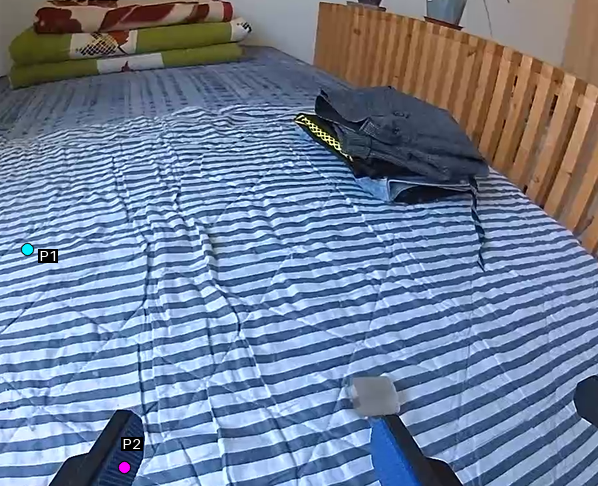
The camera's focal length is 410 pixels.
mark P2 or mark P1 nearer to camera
mark P2
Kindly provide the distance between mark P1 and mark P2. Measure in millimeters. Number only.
399
